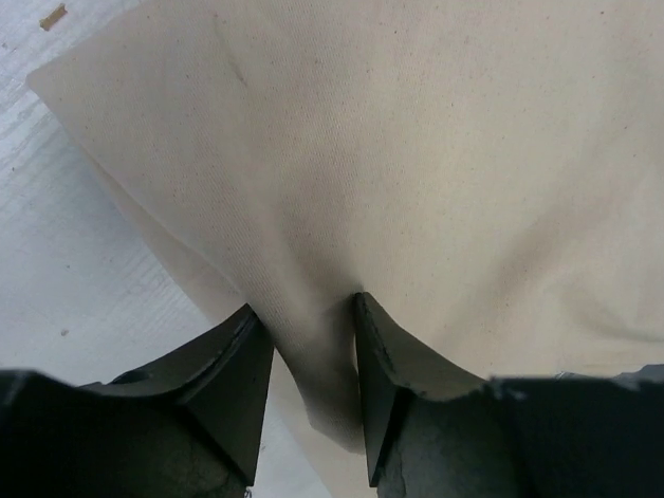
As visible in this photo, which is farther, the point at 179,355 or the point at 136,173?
the point at 136,173

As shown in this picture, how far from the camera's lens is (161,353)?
0.653ft

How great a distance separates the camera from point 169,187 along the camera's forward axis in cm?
14.3

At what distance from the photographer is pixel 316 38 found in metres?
0.149

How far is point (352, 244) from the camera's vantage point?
170 mm

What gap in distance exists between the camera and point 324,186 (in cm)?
16.3

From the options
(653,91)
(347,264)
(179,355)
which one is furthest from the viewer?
(653,91)

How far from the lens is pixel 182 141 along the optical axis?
5.64 inches

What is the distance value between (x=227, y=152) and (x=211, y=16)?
0.046 m

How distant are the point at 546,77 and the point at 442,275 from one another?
0.316 feet

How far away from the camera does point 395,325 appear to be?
10.7 centimetres

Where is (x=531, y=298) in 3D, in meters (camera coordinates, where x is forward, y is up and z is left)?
(0.206, -0.025, -0.099)

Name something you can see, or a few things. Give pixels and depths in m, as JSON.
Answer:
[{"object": "cloth", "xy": [418, 152], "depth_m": 0.174}]

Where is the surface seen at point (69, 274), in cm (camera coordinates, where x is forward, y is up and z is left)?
(17.0, -1.1, 10.9)

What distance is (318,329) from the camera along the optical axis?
5.90 inches

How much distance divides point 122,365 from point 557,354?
0.222 m

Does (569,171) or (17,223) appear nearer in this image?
(17,223)

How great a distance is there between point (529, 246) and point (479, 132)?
61 millimetres
